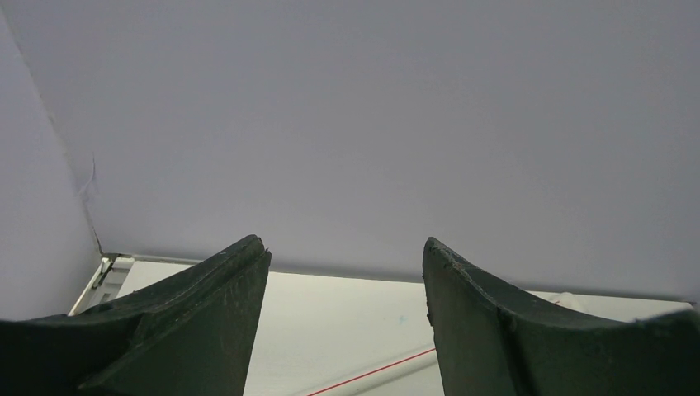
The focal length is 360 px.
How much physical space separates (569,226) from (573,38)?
1.070ft

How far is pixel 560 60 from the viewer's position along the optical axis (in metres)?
0.41

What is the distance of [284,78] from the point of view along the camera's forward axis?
0.40 m

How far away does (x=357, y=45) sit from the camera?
1.257 ft

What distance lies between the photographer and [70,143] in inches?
17.38

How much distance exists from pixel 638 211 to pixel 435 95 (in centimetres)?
42.6

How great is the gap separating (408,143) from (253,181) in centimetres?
21.9

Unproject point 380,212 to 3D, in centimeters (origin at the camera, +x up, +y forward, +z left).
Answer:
(-1.5, 54.9, -4.0)

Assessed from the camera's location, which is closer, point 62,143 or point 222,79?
point 222,79

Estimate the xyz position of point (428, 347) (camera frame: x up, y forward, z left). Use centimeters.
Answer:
(-22.6, 55.5, -11.5)

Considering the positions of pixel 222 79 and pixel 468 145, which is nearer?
pixel 222 79

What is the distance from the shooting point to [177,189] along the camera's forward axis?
1.636ft

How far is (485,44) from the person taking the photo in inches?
15.30

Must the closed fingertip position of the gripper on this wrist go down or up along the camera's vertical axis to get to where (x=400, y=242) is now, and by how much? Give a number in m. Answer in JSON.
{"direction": "down", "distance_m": 0.051}

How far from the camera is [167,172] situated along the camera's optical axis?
1.572 ft

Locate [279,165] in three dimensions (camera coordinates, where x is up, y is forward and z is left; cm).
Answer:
(5.0, 48.2, 10.1)

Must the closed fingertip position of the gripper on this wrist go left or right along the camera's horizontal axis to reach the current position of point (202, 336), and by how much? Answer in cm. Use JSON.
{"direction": "left", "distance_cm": 3.3}

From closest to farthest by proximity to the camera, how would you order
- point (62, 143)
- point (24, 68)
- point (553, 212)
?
point (24, 68)
point (62, 143)
point (553, 212)

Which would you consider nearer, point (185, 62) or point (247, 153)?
point (185, 62)

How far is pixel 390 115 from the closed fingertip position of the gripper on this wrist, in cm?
32.0

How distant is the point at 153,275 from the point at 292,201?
0.26m

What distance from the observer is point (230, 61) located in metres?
0.39

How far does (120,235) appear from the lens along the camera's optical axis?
0.55 metres

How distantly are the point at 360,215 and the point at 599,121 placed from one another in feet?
1.14

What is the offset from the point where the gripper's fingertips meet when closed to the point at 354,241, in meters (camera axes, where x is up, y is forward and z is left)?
(-0.047, 0.440, -0.004)

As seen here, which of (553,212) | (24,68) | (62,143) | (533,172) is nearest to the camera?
(24,68)
